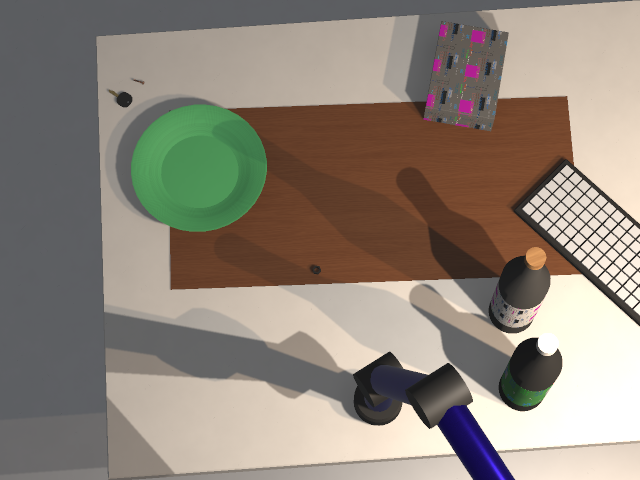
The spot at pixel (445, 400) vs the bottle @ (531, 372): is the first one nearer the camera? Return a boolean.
True
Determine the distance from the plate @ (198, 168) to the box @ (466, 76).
Approx. 0.48 meters
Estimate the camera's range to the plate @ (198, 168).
Approx. 2.55 meters
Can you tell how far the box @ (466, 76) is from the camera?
Approx. 2.54 meters
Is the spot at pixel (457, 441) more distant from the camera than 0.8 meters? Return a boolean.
True
